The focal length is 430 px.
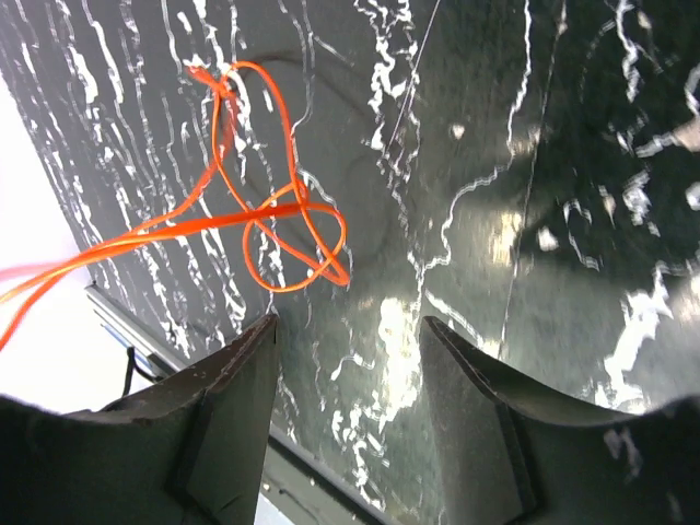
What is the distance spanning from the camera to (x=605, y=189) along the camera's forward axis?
0.128 meters

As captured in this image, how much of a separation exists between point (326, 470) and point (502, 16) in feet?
1.155

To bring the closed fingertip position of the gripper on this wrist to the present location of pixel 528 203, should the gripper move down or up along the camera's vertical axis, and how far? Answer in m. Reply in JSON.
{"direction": "up", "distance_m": 0.041}

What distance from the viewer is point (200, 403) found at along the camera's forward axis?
0.076 meters

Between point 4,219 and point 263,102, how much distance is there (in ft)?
1.812

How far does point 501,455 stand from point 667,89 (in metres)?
0.103

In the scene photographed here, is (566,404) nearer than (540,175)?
Yes

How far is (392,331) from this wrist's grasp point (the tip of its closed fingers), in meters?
0.078

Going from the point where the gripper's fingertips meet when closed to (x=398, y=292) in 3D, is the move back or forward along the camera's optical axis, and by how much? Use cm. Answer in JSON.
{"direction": "forward", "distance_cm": 5.8}

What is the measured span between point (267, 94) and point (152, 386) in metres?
0.161

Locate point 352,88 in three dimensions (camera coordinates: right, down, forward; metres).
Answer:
(-0.001, -0.072, 0.172)

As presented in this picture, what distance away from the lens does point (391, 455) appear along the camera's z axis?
0.280 meters

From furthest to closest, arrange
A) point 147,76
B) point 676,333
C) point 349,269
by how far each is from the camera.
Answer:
point 147,76 > point 349,269 > point 676,333

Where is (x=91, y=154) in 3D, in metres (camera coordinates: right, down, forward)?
(-0.248, -0.106, 0.399)

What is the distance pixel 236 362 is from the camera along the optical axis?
3.93 inches

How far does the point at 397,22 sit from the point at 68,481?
0.156 meters

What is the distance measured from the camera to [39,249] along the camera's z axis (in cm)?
60.9

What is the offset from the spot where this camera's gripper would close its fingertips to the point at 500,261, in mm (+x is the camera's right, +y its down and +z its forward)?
(57, -21, 13)

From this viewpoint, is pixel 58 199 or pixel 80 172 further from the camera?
pixel 58 199

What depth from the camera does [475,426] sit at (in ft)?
0.275

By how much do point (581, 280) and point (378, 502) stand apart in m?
0.256

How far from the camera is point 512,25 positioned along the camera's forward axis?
0.411 feet

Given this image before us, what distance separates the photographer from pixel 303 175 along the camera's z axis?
0.705 ft

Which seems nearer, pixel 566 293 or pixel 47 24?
pixel 566 293

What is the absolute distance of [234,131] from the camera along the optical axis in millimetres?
236

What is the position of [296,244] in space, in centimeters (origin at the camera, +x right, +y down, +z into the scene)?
(-3.3, -1.3, 24.5)

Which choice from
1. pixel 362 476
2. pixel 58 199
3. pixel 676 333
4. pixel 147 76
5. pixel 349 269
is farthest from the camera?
pixel 58 199
